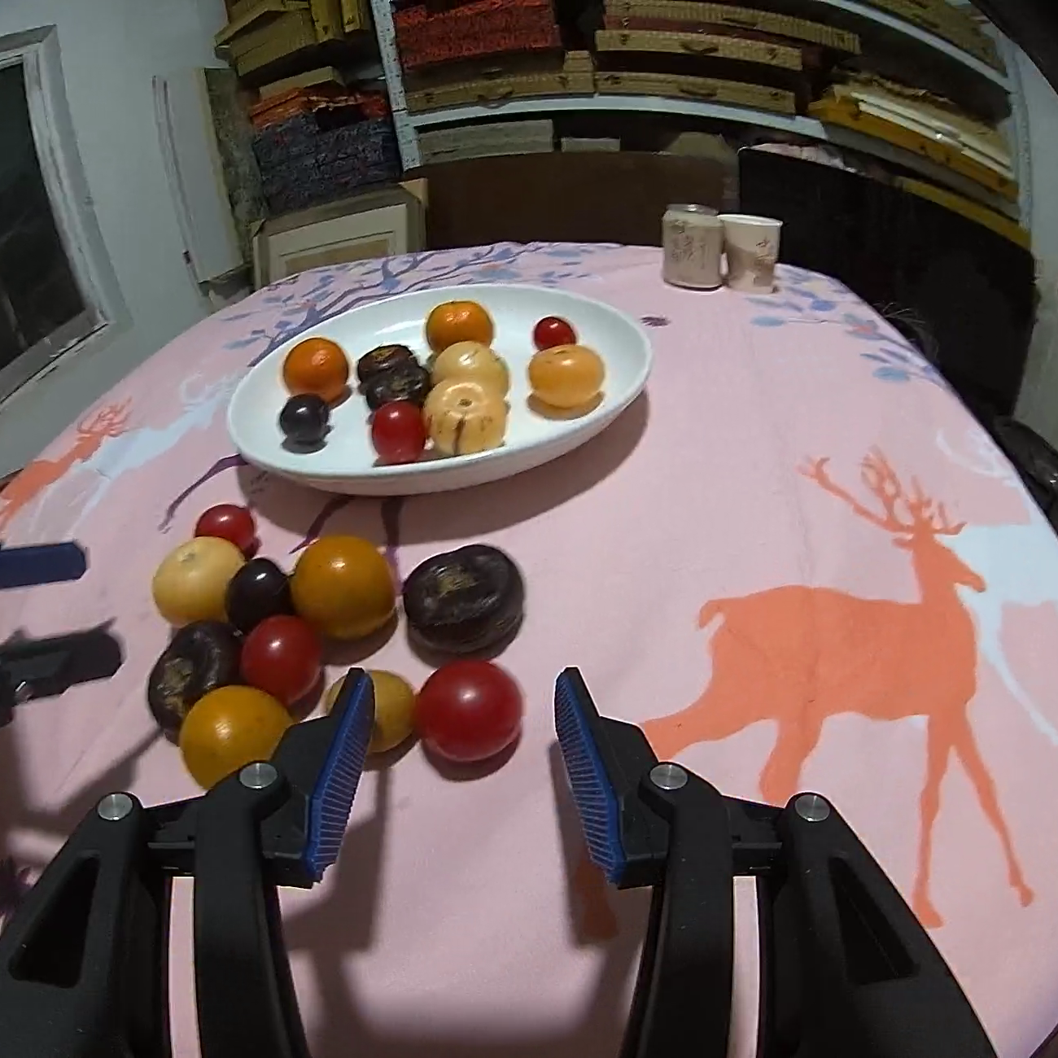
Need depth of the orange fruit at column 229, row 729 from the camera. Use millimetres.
The camera is 127mm from the orange fruit at column 229, row 729.
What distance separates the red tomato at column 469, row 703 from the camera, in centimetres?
That's 13.3cm.
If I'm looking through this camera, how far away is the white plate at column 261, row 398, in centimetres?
Roughly 30.0cm from the viewpoint.
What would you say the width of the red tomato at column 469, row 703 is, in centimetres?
I'd put it at 3.0cm.
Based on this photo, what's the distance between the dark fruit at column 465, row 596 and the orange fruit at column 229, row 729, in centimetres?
About 8.6cm, straight-line.
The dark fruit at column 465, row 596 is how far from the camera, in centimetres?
16.5cm, roughly.
